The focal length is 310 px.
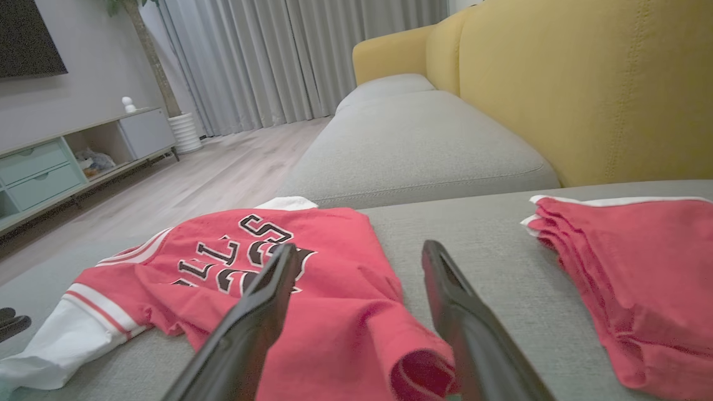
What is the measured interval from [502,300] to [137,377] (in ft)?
0.881

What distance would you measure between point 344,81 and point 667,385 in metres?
3.731

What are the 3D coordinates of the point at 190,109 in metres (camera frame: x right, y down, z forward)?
(-1.965, -1.069, 3.726)

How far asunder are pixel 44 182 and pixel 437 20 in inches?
138.50

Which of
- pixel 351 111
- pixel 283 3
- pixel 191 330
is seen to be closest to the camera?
pixel 191 330

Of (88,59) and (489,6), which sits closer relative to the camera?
(489,6)

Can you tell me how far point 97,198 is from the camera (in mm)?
2276

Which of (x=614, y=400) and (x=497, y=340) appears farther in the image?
(x=614, y=400)

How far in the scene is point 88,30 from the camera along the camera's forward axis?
253.9cm

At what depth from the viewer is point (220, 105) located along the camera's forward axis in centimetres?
377.1

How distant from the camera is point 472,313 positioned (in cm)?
7.4

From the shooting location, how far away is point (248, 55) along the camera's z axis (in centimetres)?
353.6

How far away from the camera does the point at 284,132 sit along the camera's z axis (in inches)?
129.29

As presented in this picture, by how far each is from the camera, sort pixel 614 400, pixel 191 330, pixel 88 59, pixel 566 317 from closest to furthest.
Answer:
pixel 614 400 < pixel 566 317 < pixel 191 330 < pixel 88 59

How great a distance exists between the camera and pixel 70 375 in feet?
0.716

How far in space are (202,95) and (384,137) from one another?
3680 mm

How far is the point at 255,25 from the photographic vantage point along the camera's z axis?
3412 mm

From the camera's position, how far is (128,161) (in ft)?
8.036

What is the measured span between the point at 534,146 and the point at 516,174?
0.600ft

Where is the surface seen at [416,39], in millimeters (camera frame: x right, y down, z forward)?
(476, -1278, 2572)

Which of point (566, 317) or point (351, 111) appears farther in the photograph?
point (351, 111)

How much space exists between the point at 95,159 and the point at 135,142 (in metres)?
0.308

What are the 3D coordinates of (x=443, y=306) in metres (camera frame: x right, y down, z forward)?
(0.023, 0.029, 0.081)
